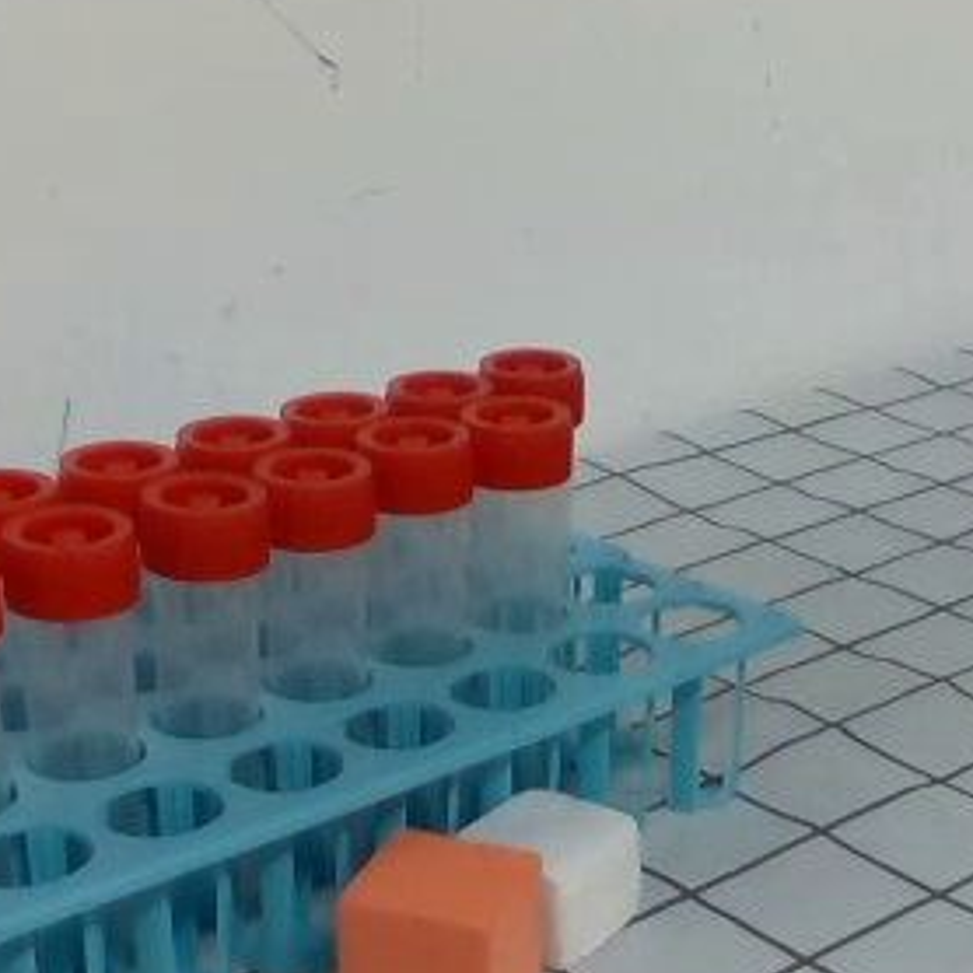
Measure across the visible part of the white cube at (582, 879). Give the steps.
Real size ≈ 4.0 cm
Edge pixels: (526, 792), (616, 930)
Size in the image = √((616 − 526)² + (930 − 792)²) = 165 px
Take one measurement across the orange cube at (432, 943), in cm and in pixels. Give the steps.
Real size ≈ 4.9 cm
Edge pixels: (339, 926), (542, 964)
Size in the image = √((542 − 339)² + (964 − 926)²) = 207 px
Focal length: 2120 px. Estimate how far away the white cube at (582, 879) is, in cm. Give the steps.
Distance from the camera = focal length × real size / size in the image = 2120 × 4.0 / 165 = 51.4 cm
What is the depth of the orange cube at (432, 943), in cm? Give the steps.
Distance from the camera = focal length × real size / size in the image = 2120 × 4.9 / 207 = 50.2 cm
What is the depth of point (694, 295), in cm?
89.4
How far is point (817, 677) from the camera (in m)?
0.67
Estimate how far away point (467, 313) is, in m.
0.81
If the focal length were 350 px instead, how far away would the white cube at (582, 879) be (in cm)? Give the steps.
Distance from the camera = focal length × real size / size in the image = 350 × 4.0 / 165 = 8.5 cm
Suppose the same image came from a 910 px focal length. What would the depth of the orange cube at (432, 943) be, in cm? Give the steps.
Distance from the camera = focal length × real size / size in the image = 910 × 4.9 / 207 = 21.5 cm
